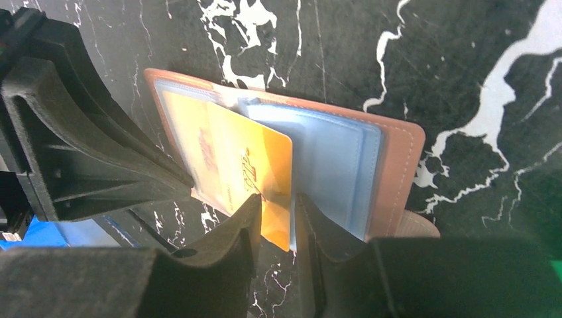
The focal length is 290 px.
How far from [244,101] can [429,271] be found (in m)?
0.129

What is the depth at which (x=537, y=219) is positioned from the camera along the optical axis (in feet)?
0.321

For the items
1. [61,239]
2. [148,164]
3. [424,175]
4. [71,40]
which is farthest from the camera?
[61,239]

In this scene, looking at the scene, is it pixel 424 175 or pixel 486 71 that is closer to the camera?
pixel 486 71

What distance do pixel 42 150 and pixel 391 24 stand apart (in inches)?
6.22

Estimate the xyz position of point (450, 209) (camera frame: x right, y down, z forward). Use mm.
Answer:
(68, 19, 114)

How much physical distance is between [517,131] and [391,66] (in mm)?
44

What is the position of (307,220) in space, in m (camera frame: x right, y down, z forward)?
(0.009, 0.021, 0.102)

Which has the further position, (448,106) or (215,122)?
(215,122)

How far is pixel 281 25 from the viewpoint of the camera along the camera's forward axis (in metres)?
0.117

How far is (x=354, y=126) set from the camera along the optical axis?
0.118 m

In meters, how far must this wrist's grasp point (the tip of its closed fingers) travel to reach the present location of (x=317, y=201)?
0.020

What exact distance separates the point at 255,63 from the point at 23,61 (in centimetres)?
9.4

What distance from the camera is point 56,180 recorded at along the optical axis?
15.2 cm

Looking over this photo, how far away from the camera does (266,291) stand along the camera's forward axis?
0.248 metres

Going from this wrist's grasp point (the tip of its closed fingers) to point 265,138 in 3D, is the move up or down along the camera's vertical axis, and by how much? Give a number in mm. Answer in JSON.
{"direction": "up", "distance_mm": 31}

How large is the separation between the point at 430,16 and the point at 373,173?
62 millimetres

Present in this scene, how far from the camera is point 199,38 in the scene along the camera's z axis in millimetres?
147

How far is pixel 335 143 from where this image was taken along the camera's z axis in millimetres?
127

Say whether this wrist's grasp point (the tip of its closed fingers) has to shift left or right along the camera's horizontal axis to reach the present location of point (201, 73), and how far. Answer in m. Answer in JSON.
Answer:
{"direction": "left", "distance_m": 0.042}

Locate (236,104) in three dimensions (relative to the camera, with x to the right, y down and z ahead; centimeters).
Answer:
(-2.3, -3.0, 15.0)

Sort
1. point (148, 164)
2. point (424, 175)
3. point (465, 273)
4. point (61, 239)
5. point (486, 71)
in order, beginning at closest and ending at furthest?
1. point (465, 273)
2. point (486, 71)
3. point (424, 175)
4. point (148, 164)
5. point (61, 239)

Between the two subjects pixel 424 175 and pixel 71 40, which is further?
pixel 71 40

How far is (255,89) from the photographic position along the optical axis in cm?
14.2

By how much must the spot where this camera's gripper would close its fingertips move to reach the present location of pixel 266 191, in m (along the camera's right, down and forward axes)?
(-0.007, -0.002, 0.011)

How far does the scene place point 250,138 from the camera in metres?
0.150

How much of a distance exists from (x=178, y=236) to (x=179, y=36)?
0.216 meters
